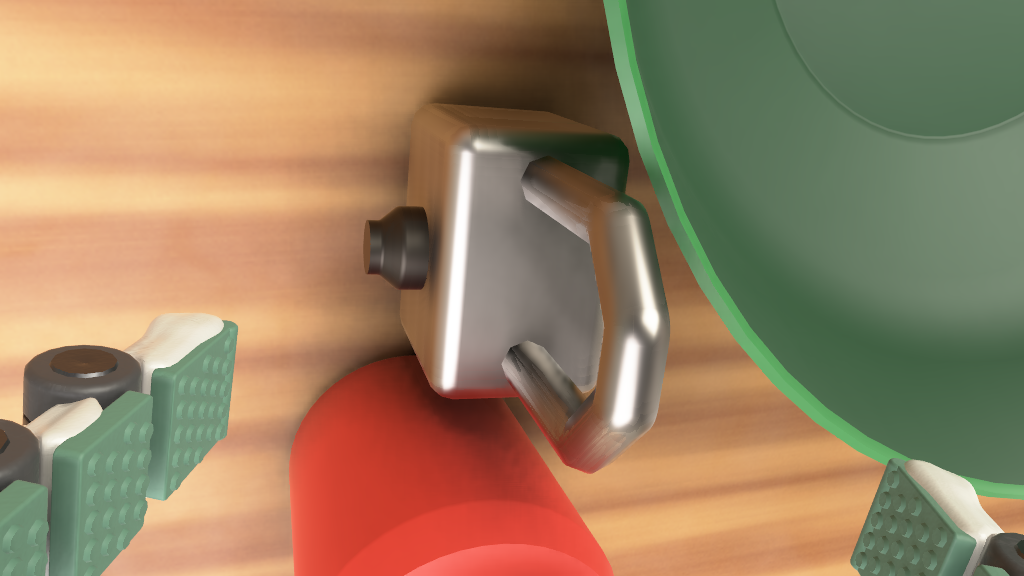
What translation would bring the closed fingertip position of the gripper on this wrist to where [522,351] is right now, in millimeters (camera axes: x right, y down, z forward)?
(-4, -8, 112)

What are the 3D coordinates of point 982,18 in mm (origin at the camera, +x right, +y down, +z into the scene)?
(205, -117, 357)

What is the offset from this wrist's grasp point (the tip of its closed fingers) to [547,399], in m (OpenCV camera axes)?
(0.003, 0.003, 0.083)

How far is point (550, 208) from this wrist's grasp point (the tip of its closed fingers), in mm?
93

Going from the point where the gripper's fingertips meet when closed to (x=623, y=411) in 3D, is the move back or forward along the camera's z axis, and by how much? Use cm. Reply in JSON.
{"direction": "forward", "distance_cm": 4.1}

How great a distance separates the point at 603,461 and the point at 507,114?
5.25 inches

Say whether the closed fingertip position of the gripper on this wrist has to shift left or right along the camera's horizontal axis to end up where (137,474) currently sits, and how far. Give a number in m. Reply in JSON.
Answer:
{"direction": "left", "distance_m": 0.060}

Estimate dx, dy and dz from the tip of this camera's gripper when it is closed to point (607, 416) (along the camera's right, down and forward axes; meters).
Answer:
(0.015, 0.002, 0.043)

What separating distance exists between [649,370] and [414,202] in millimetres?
136

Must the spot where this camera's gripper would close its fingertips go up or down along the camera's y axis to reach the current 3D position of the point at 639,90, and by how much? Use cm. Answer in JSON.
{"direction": "up", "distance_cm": 7.6}

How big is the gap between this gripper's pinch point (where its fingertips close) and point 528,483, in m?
0.108

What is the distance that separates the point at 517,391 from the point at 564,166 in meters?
0.071

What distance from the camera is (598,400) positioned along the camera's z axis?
0.628ft

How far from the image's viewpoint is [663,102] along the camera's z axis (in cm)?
28.4

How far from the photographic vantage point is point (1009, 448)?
0.994 ft

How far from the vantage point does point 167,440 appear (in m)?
0.123

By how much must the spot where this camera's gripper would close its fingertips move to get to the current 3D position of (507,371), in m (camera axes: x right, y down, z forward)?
(-0.009, -0.002, 0.112)

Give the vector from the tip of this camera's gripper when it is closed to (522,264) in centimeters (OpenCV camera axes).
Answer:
(-0.4, -3.5, 10.9)

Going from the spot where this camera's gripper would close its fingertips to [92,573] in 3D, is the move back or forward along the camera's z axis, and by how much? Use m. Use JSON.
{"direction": "back", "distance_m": 0.042}

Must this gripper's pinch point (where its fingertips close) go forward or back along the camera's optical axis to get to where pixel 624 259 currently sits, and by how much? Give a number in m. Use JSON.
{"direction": "forward", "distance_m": 0.041}
